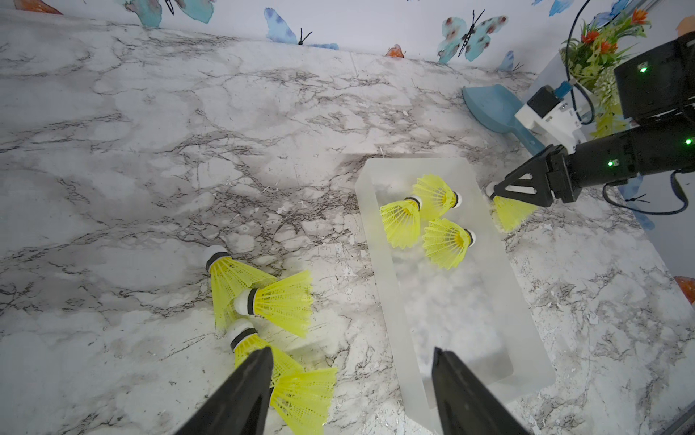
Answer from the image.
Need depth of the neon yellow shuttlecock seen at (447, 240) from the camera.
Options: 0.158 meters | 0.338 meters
0.338 meters
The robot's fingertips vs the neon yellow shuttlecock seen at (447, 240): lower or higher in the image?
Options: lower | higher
lower
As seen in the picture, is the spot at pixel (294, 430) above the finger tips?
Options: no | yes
no
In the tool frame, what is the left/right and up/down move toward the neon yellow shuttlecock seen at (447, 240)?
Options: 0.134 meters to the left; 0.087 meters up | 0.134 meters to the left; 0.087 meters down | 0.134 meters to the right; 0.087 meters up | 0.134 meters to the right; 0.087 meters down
0.134 meters to the right; 0.087 meters down
